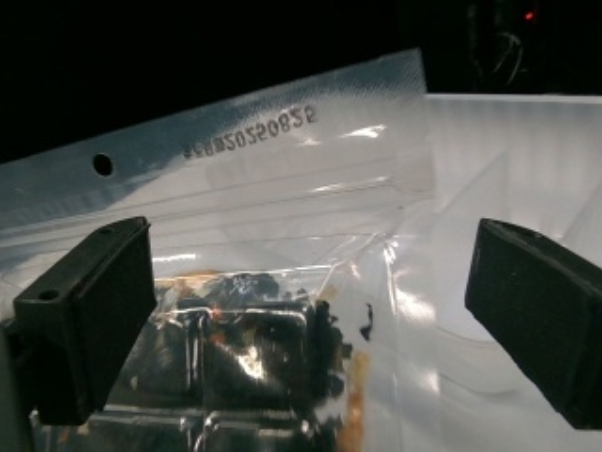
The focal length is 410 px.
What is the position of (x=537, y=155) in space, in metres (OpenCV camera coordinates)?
(0.137, -0.041, 0.247)

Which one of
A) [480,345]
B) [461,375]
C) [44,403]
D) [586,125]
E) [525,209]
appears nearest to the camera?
[44,403]

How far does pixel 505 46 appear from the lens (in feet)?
5.748

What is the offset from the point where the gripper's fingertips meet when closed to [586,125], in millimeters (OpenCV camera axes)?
(146, -59, 109)

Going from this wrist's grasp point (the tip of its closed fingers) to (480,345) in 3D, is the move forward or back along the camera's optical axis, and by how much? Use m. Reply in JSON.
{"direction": "forward", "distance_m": 0.059}

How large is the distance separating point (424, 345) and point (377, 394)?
42 millimetres

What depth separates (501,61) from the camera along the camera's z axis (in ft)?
5.824

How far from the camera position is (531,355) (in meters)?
0.085

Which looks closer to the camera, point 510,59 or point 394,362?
point 394,362

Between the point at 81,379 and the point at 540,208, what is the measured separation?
0.898 feet

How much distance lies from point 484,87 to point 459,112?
1.759 m

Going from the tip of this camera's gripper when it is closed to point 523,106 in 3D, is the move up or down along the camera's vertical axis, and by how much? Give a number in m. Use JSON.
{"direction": "up", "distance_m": 0.075}

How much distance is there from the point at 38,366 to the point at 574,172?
0.266 metres

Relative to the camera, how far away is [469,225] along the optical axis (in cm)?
24.4

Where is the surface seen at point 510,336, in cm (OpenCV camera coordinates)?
(4.5, 2.4, 9.1)

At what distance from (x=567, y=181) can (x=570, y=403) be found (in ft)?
0.668

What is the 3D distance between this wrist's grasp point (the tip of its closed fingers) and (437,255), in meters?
0.138

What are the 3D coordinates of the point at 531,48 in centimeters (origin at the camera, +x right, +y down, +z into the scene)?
(96.8, -75.0, 177.9)

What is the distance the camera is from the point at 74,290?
0.059 metres

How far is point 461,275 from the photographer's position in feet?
0.835

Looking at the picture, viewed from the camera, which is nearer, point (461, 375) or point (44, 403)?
point (44, 403)

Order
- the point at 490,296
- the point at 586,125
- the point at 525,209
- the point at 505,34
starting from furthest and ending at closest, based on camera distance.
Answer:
1. the point at 505,34
2. the point at 525,209
3. the point at 586,125
4. the point at 490,296

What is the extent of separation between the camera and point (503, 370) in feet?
0.606

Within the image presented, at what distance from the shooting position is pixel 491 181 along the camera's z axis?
0.820ft

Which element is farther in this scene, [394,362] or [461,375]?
[394,362]

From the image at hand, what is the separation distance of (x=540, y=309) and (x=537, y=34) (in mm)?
2094

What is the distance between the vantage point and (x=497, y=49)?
5.750 feet
